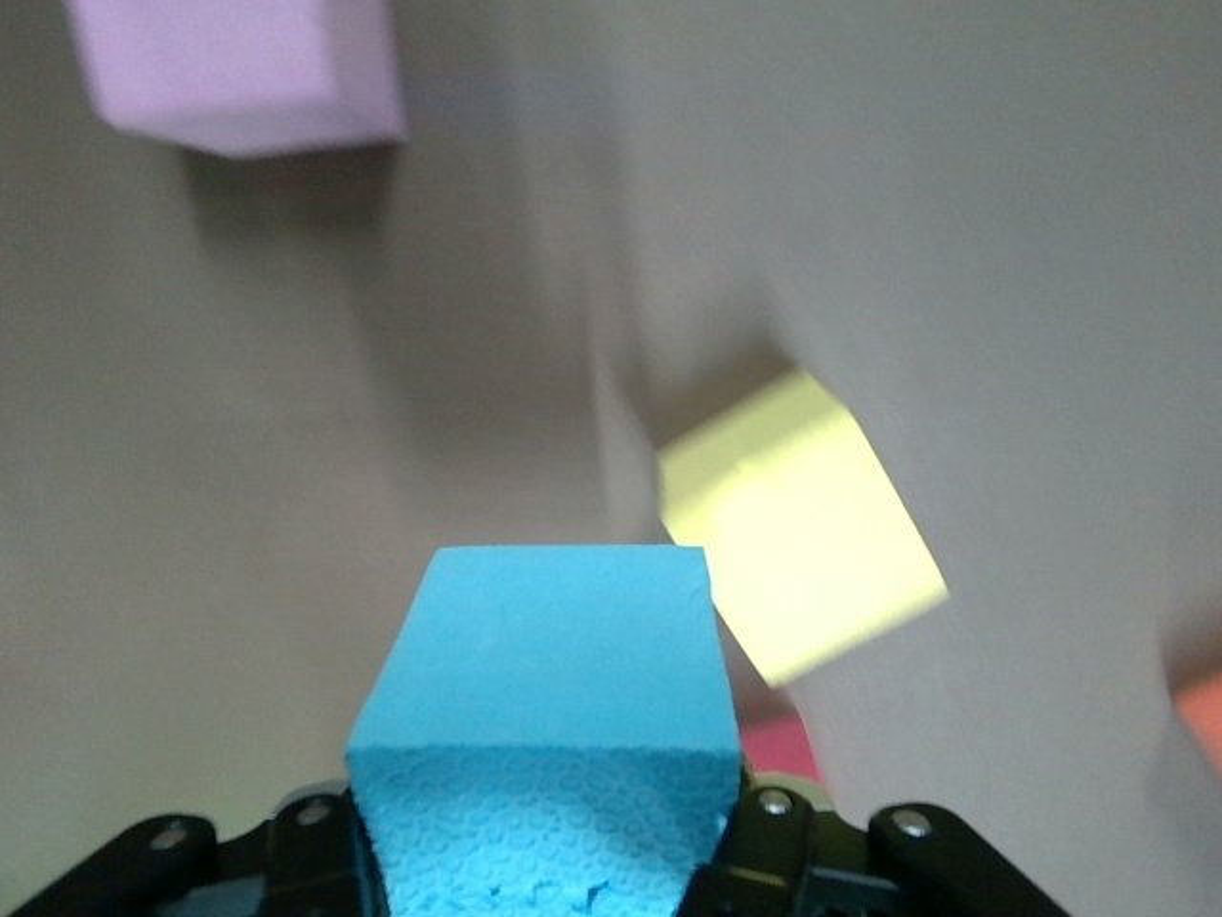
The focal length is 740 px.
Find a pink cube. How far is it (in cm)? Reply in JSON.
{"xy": [231, 77], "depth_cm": 17.6}
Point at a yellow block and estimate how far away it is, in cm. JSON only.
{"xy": [821, 562], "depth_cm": 20.2}
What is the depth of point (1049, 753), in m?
0.288
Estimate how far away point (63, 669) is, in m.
0.297
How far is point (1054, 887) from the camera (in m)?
0.305
